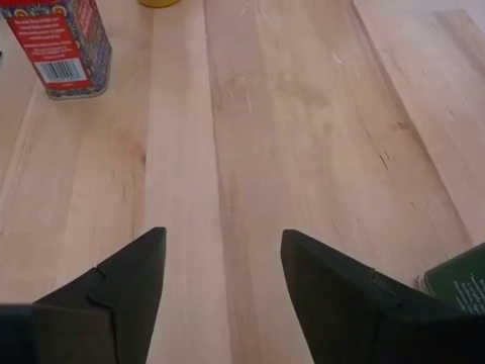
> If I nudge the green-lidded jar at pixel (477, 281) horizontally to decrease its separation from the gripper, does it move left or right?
left
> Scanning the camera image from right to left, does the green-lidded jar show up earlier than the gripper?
yes
